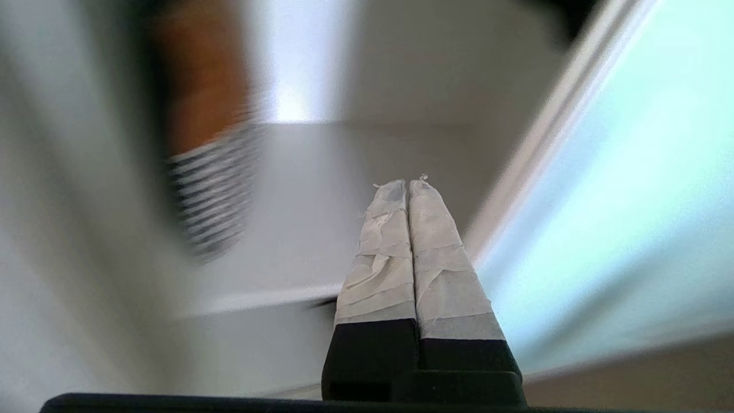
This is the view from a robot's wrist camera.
Depth estimate for the sliding wardrobe door at pixel (619,218), please. Measure in cm. Number only.
=> 57.9
I'd like to know which is nearer the camera: the spot at pixel (474,145) or the spot at pixel (603,296).
=> spot at pixel (603,296)
What is the distance between the camera and the spot at pixel (176,247) (cm)? Number only.
=> 57.1
distance the spot at pixel (701,366) and the sliding wardrobe door at pixel (619,218)
Measure in cm. Number only.
=> 127.8
Which one is more in the foreground, the spot at pixel (701,366) or the spot at pixel (289,217)?
=> spot at pixel (289,217)
how much further is the spot at pixel (461,122) than the spot at pixel (216,84) from the cam
Measure in cm. Number only.
=> 57.1
I'm wondering how far the spot at pixel (461,122) is from the spot at pixel (216,84). Measure in cm. Number only.
=> 74.5
